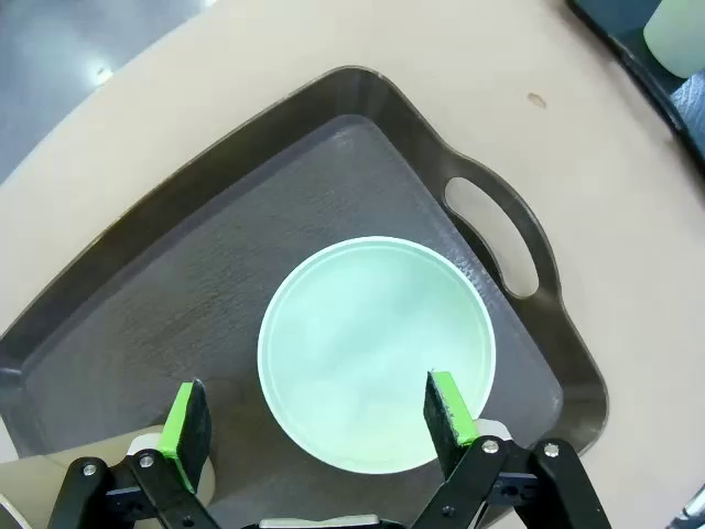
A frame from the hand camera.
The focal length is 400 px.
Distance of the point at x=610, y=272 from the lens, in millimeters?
About 236 millimeters.
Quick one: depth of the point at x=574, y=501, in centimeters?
About 7.0 centimeters from the camera.
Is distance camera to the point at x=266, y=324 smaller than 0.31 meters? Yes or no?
yes
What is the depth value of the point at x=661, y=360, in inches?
I'd say 8.9 inches.
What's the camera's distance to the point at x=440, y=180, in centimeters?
Around 23.8 centimeters.
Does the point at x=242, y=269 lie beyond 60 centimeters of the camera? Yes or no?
no
